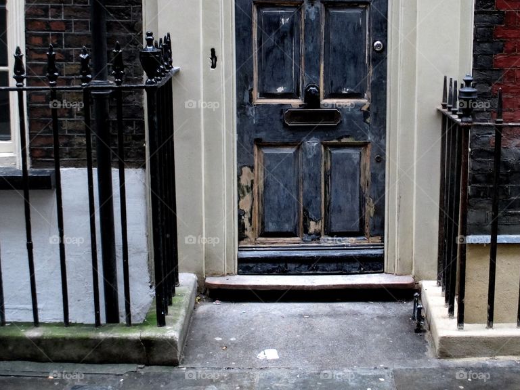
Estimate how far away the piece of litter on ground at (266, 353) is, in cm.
380.1
